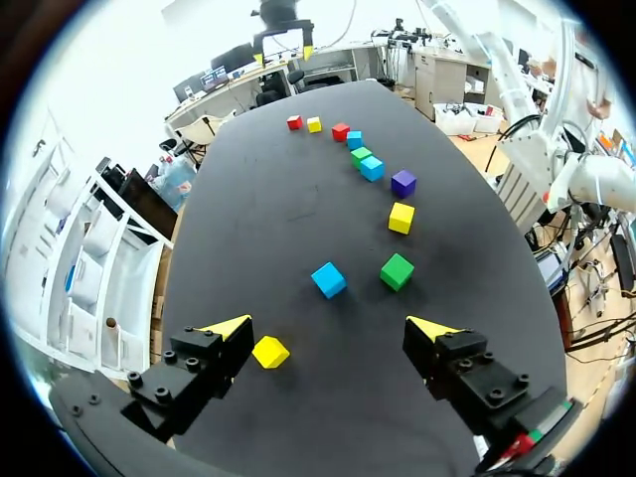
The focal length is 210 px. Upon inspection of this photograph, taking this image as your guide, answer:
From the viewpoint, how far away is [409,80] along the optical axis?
1.987 metres

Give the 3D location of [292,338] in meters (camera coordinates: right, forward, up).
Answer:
(-0.047, 0.253, -0.125)

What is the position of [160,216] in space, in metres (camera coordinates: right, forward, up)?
(-1.539, 1.459, 0.248)

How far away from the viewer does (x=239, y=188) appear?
1.424ft

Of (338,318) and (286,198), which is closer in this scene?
(338,318)

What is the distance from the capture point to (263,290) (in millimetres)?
296

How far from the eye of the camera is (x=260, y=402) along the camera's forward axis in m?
0.210

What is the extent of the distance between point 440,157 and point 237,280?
456 mm

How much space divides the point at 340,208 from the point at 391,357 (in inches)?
9.45

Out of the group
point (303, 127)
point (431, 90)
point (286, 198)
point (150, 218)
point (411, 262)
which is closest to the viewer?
point (411, 262)

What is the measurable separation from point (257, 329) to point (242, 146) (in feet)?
1.708

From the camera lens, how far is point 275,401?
0.689 feet

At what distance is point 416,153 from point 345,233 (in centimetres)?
24.4

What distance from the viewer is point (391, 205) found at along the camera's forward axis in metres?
0.329

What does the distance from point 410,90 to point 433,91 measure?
0.928 metres

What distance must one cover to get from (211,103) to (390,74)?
2.476 metres

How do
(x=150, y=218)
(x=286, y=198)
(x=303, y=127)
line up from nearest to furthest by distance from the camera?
(x=286, y=198)
(x=303, y=127)
(x=150, y=218)

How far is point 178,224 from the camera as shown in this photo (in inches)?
64.46

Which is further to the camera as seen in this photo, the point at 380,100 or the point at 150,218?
the point at 150,218

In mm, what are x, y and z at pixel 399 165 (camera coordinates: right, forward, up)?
(140, 372, 152)

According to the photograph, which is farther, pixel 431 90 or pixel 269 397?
pixel 431 90

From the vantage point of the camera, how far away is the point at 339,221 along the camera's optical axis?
1.089 ft

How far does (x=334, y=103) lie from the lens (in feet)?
1.895
